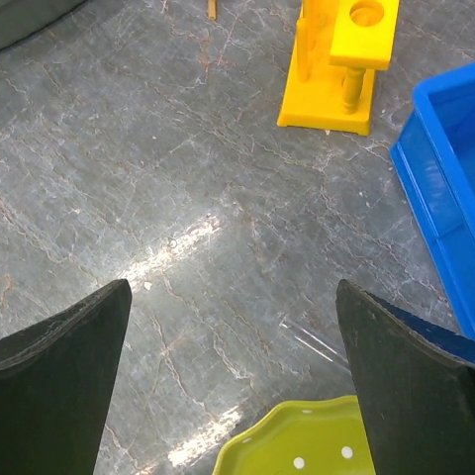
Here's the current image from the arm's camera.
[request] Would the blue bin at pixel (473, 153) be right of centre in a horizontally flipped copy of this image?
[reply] no
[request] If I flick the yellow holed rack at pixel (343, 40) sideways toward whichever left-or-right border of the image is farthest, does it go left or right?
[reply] left
